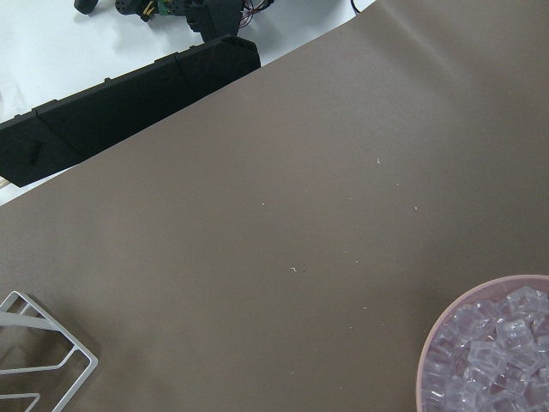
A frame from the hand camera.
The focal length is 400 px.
### What's the depth of point x=306, y=22 in this frame? A rough figure will do.
Depth: 70 cm.

### Work out whether point x=61, y=238 or point x=59, y=69 is the more distant one.
Probably point x=59, y=69.

### Can you tell how far point x=521, y=310 is from the camera? A rough figure will do.
Estimated at 34 cm.

### What's the distance to point x=328, y=337 from the camera position? A rough figure will do.
I'd say 41 cm.

### depth of point x=25, y=59
A rough figure will do.
Depth: 73 cm.

### What is the depth value of point x=467, y=294? A rough figure will do.
That's 33 cm.

